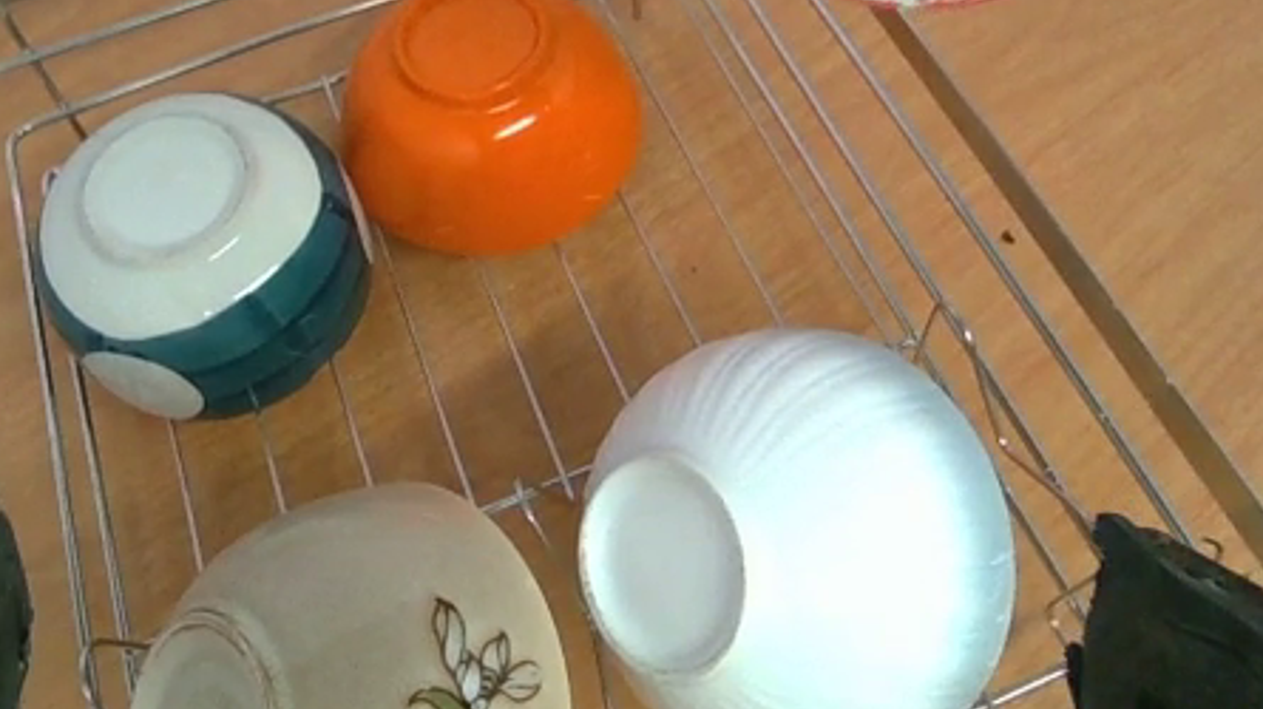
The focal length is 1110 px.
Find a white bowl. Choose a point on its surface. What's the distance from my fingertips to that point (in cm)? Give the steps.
Where the fingertips would meet: at (543, 589), depth: about 9.5 cm
White bowl: at (801, 548), depth: about 25.4 cm
Forward = object depth - fingertip depth = 25.4 - 9.5 = 15.9 cm
Right of the fingertips: about 6.0 cm
Down from the fingertips: about 4.7 cm
Straight-line distance = sqrt(forward^2 + right^2 + down^2) = sqrt(15.9^2 + 6.0^2 + 4.7^2) = 17.6 cm
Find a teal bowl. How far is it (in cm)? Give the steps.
Position in the image: (200, 253)
Edge pixels: (87, 370), (318, 140)
Span in the image = sqrt((318 - 87)^2 + (370 - 140)^2) = 326 px
Physical span: about 10.6 cm
Distance = focal length * physical span / span in the image = 1110 * 10.6 / 326 = 36.1 cm
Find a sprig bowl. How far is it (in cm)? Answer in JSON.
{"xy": [350, 687], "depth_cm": 23.9}
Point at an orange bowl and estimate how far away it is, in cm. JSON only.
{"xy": [489, 112], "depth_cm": 38.0}
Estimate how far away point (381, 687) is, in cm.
23.9
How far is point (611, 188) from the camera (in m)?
0.410
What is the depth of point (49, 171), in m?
0.457
